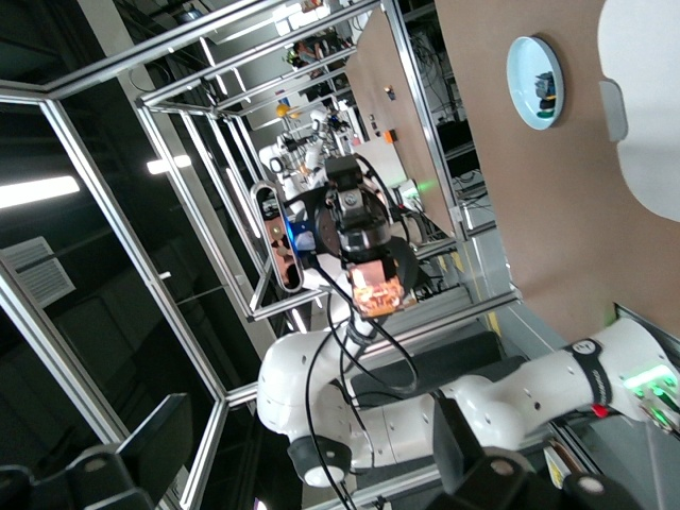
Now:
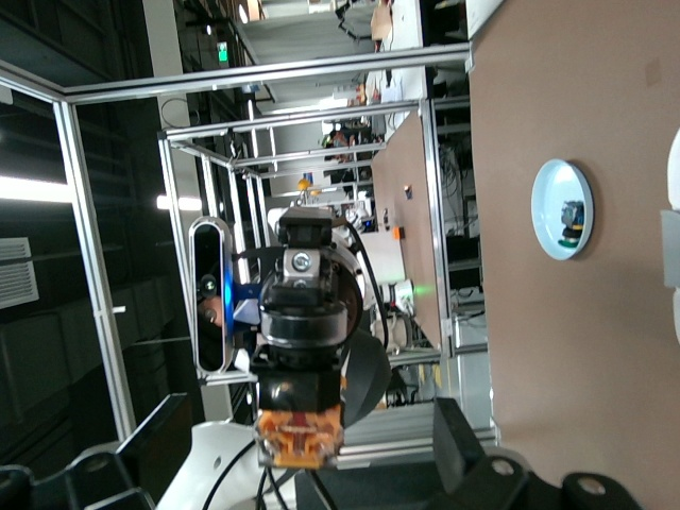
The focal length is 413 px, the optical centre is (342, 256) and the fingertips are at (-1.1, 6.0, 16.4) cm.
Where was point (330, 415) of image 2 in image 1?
[393, 281]
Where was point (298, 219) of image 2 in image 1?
[339, 172]
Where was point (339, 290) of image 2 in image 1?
[373, 209]
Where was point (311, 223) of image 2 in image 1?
[348, 172]
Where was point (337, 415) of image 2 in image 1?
[397, 281]
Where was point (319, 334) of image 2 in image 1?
[376, 238]
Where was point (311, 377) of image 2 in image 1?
[377, 263]
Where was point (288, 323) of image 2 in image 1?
[357, 237]
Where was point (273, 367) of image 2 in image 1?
[354, 264]
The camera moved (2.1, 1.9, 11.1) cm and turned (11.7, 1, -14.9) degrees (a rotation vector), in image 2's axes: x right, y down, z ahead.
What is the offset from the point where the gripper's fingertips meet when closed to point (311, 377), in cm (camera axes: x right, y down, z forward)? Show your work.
Same point in image 1: (377, 263)
Lens distortion: small
Corrected for the turn = (377, 263) rotated by (-11.7, -1, 14.9) degrees = (356, 356)
Parallax in x = 356 - 311 = 45 px
Pixels from centre = 356 - 342 = 14 px
Depth = (focal length * move right - pixels from centre * move ahead) / parallax = (413 * 2.1 - 14 * 11.1) / 45 = (867.3 - 155.4) / 45 = 711.9 / 45 = 15.8 cm
Right of the camera = (x - centre x) * depth / focal length = (311 - 342) * 15.8 / 413 = -1.2 cm
Down from the camera = (y - centre y) * depth / focal length = (377 - 256) * 15.8 / 413 = 4.6 cm
From the fingertips = (right, down, depth) - fingertips = (-1.2, 4.6, 15.8) - (-1.1, 6.0, 16.4) = (-0.1, -1.4, -0.6) cm
Between the fingers? maybe
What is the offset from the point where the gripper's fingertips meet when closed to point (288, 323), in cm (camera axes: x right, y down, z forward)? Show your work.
Same point in image 1: (357, 237)
Lens distortion: small
Corrected for the turn = (357, 237) rotated by (-11.7, -1, 14.9) degrees = (343, 325)
Parallax in x = 343 - 288 = 55 px
Pixels from centre = 343 - 342 = 1 px
Depth = (focal length * move right - pixels from centre * move ahead) / parallax = (413 * 2.1 - 1 * 11.1) / 55 = (867.3 - 11.1) / 55 = 856.2 / 55 = 15.6 cm
Right of the camera = (x - centre x) * depth / focal length = (288 - 342) * 15.6 / 413 = -2.0 cm
Down from the camera = (y - centre y) * depth / focal length = (323 - 256) * 15.6 / 413 = 2.5 cm
From the fingertips = (right, down, depth) - fingertips = (-2.0, 2.5, 15.6) - (-1.1, 6.0, 16.4) = (-0.9, -3.5, -0.8) cm
Between the fingers? no
